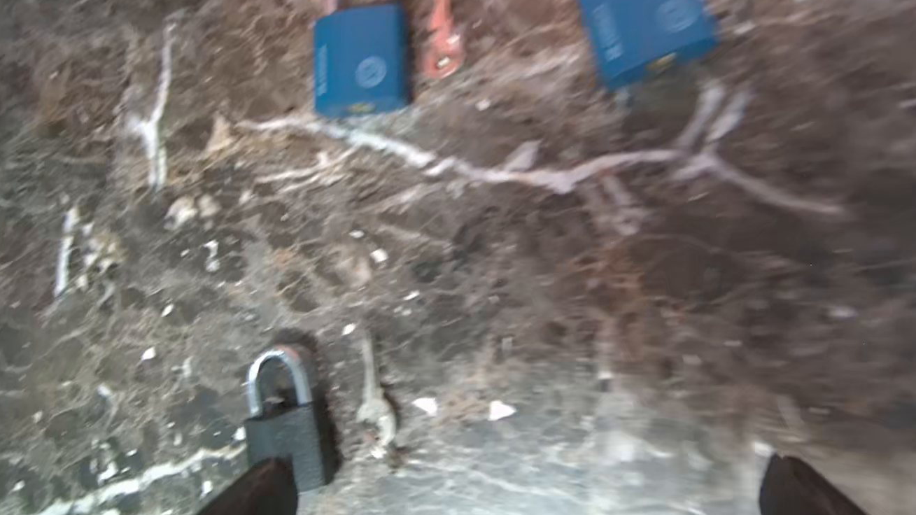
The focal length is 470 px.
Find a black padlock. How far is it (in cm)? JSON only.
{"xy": [286, 431], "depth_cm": 17.2}
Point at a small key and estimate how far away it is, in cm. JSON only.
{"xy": [374, 411], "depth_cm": 17.6}
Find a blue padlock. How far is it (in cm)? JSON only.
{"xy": [650, 26], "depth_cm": 14.7}
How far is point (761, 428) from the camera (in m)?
0.143
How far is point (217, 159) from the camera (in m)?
0.205
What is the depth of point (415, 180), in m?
0.180
